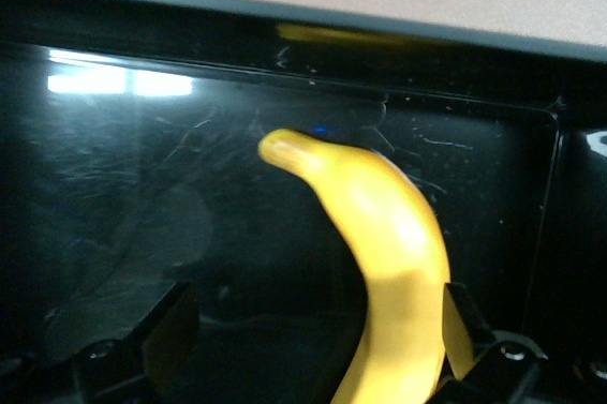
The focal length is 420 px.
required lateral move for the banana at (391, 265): right
